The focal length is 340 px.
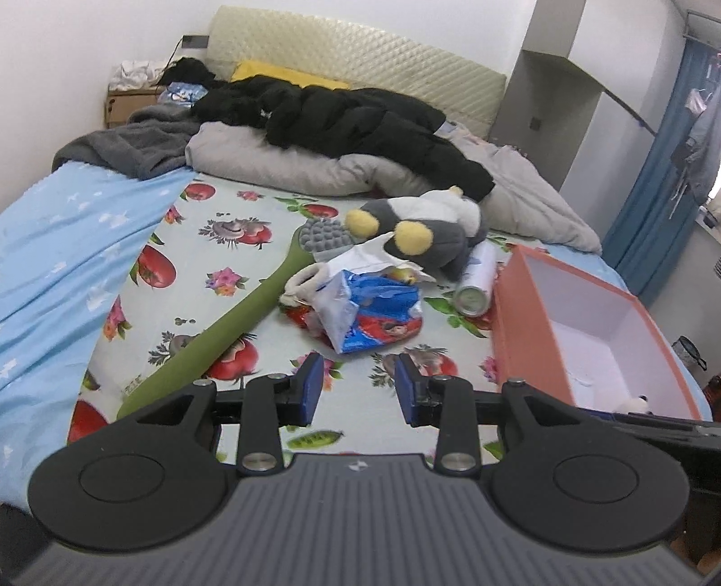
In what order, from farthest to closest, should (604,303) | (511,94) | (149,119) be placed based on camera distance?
(511,94) → (149,119) → (604,303)

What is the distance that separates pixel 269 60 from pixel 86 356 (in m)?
1.863

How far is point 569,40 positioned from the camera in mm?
1196

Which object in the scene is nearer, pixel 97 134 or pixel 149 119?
pixel 97 134

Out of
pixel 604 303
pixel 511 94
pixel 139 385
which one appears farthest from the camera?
pixel 511 94

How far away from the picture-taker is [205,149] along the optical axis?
672mm

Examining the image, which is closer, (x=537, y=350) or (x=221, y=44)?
(x=537, y=350)

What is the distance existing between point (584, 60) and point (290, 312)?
2.022 meters

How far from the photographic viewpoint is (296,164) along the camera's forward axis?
715 millimetres

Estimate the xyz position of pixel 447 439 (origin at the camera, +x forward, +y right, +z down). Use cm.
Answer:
(6.6, 1.9, 3.4)

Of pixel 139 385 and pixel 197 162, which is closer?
pixel 139 385

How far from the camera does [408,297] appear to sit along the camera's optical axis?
456 millimetres

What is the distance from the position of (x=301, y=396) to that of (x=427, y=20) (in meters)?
2.206

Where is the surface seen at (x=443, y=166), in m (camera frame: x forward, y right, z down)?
(0.699, 0.185, -0.260)

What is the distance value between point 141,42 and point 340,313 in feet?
6.443

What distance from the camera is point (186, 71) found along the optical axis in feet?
4.494

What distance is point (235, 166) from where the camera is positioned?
67.0cm

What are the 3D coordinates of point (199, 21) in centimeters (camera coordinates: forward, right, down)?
(137.3, -95.0, -156.2)

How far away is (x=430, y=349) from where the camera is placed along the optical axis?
0.442m

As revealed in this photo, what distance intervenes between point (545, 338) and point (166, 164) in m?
0.788

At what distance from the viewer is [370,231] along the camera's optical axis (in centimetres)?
53.4

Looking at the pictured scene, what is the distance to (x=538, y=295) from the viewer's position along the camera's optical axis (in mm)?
384

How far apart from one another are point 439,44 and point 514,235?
5.067 feet
